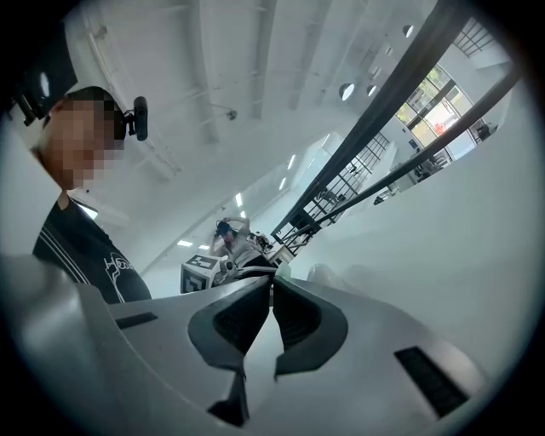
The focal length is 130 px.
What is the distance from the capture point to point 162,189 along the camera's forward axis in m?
2.379

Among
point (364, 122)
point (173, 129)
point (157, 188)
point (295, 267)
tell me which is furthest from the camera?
point (157, 188)

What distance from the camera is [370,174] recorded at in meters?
3.723

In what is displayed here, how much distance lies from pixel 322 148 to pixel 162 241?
6631mm

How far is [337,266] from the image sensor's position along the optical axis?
33.3cm

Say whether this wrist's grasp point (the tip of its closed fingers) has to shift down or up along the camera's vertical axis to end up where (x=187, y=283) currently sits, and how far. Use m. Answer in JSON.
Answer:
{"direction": "down", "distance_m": 0.078}

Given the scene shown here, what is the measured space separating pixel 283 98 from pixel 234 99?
184.7 centimetres

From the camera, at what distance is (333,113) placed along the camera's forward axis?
4.496m

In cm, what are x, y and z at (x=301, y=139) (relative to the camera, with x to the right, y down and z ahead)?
(87.2, -234.6, 356.0)

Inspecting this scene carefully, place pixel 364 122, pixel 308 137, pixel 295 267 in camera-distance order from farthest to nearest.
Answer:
pixel 308 137 → pixel 295 267 → pixel 364 122

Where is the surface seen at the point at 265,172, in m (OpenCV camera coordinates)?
(-0.177, -1.044, 3.010)

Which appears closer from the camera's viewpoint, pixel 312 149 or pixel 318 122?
pixel 318 122

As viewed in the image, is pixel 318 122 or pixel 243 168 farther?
pixel 318 122

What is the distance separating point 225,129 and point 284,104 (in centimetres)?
230.9

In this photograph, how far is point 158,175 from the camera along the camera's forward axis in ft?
7.257

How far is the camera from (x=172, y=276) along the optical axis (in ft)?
12.793

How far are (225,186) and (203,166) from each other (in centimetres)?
77.0

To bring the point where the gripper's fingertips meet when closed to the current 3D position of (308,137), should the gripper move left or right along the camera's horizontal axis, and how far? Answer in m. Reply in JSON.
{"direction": "right", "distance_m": 1.153}

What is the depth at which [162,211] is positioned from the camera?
2.292 meters

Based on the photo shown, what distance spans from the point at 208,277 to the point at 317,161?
6.604 meters

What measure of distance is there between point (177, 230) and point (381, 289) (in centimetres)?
303.3

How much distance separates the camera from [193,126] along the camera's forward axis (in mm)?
2147

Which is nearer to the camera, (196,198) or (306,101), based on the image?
(196,198)

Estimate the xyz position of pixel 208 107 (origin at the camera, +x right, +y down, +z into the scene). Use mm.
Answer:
(-1311, -2201, 1997)

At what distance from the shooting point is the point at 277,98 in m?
3.078

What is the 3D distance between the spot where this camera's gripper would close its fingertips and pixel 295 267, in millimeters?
549

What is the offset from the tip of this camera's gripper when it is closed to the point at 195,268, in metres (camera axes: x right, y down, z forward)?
(-0.133, 0.044, 0.098)
